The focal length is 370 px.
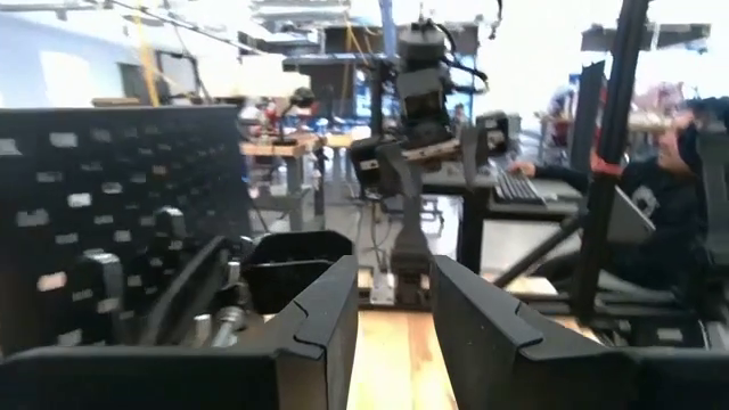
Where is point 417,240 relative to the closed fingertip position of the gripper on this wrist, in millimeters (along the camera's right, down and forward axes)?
(93, 47, 653)

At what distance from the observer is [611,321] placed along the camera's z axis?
2.499 ft

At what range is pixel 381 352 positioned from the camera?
65.8 centimetres

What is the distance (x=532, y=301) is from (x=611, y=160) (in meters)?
0.338

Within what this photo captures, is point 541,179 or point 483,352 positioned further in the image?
point 541,179

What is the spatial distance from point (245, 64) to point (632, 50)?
1.937m

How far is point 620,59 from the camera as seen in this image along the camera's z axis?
599 mm

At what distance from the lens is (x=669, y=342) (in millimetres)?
768

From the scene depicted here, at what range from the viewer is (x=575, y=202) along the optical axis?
1.190 metres

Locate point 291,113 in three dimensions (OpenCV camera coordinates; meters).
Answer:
(-0.458, -0.574, 2.213)

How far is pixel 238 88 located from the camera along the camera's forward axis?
2.102m

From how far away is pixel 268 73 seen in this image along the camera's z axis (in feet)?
6.773

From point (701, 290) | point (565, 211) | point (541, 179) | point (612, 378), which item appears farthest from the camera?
point (541, 179)

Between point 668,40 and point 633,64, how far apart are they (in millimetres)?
4284

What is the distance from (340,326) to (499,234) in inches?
52.13

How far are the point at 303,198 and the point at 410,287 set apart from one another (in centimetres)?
168.3

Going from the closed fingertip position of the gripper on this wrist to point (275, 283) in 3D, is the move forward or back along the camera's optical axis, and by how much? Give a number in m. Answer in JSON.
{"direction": "forward", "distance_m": 0.252}

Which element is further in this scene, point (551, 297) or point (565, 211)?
point (565, 211)

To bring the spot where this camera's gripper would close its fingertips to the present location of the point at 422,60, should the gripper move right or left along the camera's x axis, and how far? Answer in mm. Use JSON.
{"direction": "right", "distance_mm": 54}

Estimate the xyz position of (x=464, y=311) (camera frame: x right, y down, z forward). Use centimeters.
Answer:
(2.1, 2.3, 8.2)

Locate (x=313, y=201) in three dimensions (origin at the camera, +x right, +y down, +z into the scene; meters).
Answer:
(-0.418, -0.062, 2.887)

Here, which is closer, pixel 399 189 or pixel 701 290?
pixel 399 189

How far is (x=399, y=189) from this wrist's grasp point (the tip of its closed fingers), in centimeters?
33.0

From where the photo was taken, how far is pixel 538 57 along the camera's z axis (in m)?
3.777

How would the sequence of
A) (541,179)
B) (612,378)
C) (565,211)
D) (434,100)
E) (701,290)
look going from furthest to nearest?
(541,179) > (565,211) > (701,290) > (434,100) > (612,378)

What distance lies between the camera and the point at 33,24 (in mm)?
3087

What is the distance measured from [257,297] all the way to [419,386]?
342mm
